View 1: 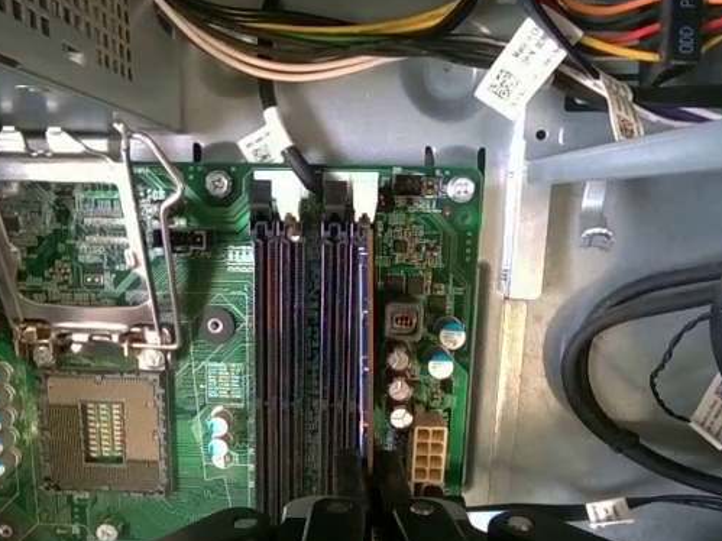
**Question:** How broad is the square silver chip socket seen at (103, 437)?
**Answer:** 4.1 cm

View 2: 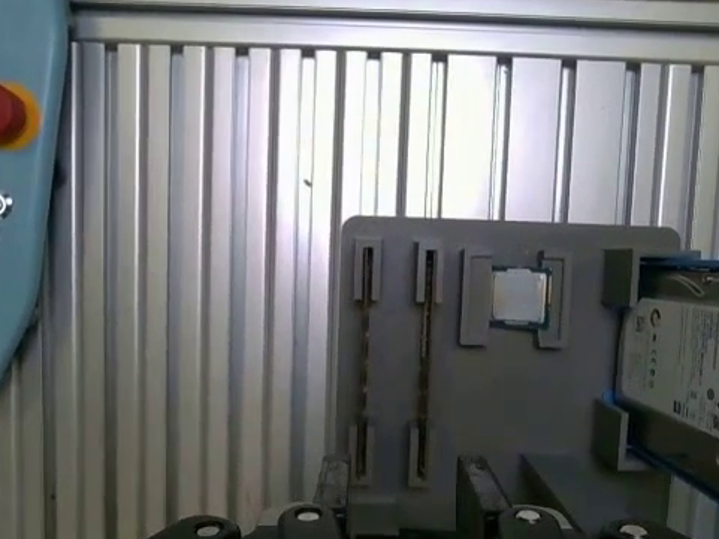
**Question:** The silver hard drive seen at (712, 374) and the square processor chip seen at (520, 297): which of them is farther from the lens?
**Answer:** the square processor chip

